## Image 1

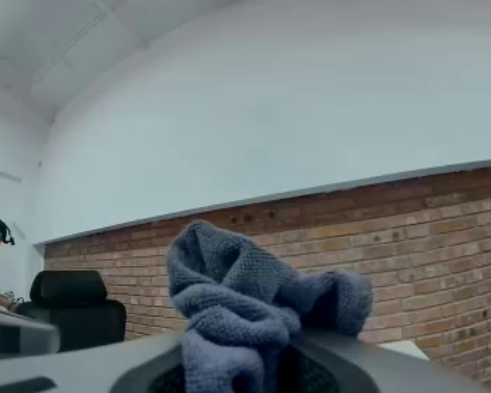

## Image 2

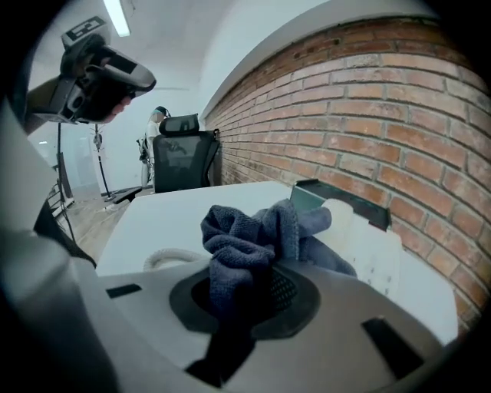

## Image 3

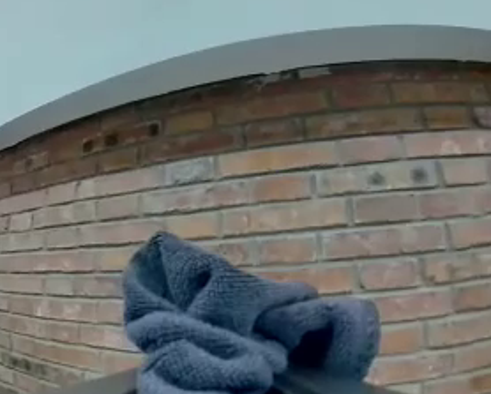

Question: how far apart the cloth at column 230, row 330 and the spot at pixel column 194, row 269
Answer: 24 millimeters

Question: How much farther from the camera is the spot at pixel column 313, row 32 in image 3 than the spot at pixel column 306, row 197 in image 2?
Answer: 136 millimeters

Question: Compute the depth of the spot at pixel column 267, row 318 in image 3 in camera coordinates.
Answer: 83 millimeters

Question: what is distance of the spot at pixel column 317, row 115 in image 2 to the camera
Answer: 331 millimeters

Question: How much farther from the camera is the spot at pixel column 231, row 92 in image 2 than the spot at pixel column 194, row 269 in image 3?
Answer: 818 millimeters

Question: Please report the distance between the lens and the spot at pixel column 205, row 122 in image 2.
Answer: 2102 millimeters

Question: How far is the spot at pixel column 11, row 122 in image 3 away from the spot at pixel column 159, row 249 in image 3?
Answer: 741 millimeters

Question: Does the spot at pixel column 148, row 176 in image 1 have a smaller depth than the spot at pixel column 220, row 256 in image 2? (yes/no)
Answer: no

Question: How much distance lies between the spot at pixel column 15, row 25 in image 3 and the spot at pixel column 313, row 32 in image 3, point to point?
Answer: 922 millimeters

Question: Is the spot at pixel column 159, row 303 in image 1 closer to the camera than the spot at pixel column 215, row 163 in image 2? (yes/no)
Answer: yes

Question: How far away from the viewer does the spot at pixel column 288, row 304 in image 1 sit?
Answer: 82 millimeters

